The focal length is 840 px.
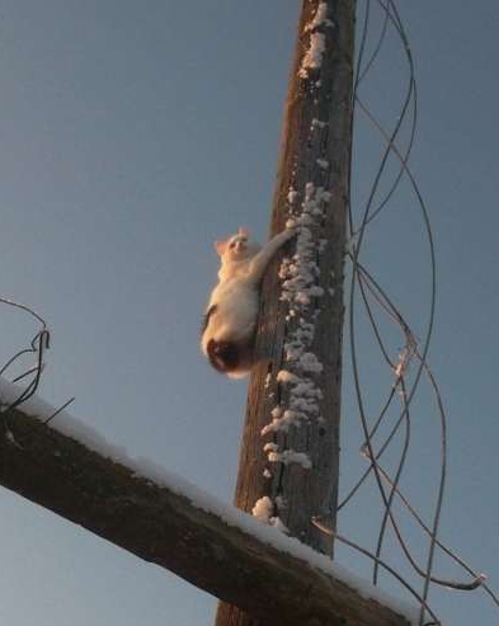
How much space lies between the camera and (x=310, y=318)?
2.35m

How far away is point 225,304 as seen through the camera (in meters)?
2.93

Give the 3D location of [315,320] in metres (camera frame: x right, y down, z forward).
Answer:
(0.18, 0.02, 2.35)

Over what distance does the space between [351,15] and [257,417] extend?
1.70 metres

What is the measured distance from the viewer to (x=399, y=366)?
111 inches

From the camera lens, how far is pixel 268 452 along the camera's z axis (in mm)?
2131

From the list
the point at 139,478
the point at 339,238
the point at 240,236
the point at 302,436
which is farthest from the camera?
the point at 240,236

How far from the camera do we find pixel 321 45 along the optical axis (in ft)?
9.76

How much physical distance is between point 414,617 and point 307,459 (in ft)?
1.42

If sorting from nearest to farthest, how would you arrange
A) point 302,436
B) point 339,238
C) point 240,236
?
point 302,436
point 339,238
point 240,236

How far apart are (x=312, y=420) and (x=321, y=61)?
1.39m

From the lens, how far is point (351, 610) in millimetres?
1845

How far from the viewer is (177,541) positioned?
1.73m

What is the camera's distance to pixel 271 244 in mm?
2567

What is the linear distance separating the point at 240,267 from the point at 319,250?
84 centimetres

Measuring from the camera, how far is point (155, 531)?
5.64 ft

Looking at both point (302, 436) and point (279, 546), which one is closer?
point (279, 546)

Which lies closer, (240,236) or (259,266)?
(259,266)

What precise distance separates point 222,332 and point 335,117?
81 cm

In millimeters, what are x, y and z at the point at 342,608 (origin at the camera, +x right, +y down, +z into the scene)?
(199, 637, 1836)

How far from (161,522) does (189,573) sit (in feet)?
0.46

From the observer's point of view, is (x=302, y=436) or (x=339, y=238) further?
(x=339, y=238)

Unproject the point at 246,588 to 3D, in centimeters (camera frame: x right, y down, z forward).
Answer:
(-1, 58, 178)
